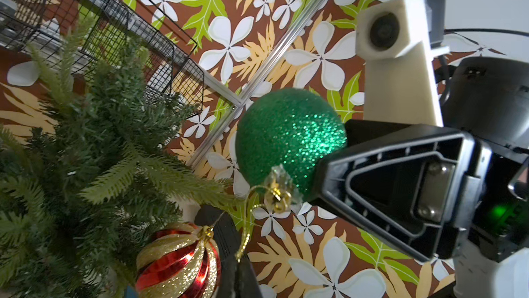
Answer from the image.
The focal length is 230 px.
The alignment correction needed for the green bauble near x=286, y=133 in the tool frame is 2 centimeters to the right and 5 centimeters up.
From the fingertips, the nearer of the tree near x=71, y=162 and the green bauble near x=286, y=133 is the green bauble.
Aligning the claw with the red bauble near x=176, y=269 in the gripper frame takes 5 centimeters to the left and 8 centimeters down.
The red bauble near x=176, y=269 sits 11 centimeters from the gripper's fingertips.
